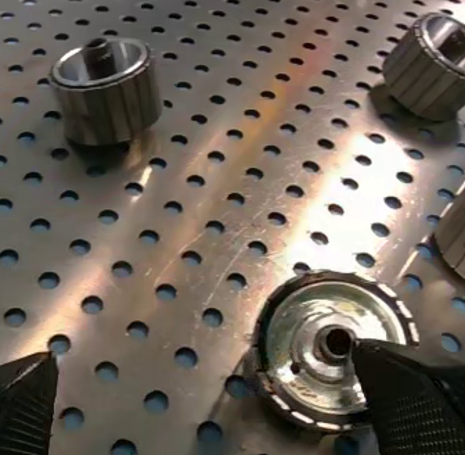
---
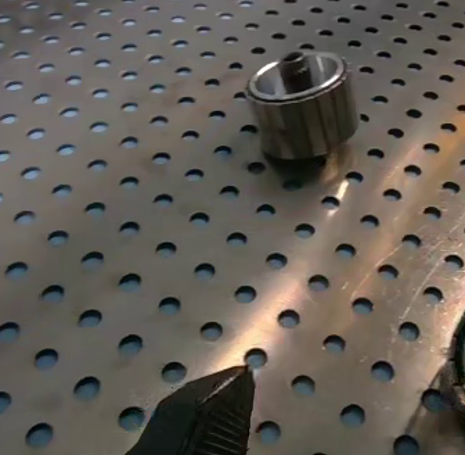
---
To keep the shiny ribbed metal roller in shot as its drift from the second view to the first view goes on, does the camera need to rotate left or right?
left
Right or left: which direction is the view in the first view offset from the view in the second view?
right
